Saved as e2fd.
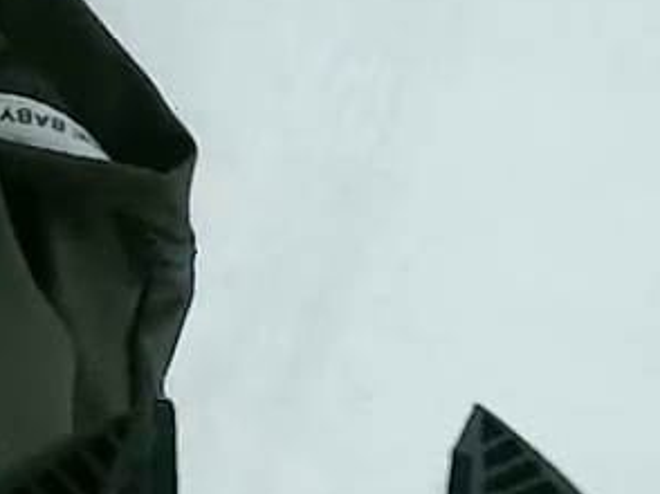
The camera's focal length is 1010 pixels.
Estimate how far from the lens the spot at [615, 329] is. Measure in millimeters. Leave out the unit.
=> 226
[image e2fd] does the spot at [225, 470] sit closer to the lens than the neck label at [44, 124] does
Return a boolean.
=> false
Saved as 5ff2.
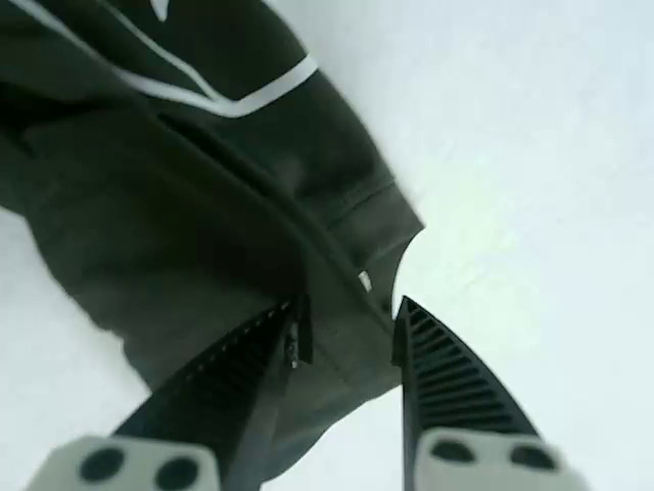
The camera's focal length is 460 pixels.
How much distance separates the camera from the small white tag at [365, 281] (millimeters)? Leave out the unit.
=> 172
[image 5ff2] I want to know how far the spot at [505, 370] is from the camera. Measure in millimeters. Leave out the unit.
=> 215
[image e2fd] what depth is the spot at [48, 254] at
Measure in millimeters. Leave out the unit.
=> 163
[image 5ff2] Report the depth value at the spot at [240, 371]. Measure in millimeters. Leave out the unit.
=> 100
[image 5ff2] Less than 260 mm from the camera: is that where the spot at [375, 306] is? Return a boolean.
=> true
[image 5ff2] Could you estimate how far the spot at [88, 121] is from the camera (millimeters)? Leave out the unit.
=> 133
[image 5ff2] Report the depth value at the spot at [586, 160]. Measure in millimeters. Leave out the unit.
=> 194
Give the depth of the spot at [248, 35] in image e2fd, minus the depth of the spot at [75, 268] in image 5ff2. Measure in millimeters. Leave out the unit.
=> 52
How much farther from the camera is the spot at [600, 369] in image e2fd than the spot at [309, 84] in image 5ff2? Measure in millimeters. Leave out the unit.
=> 75
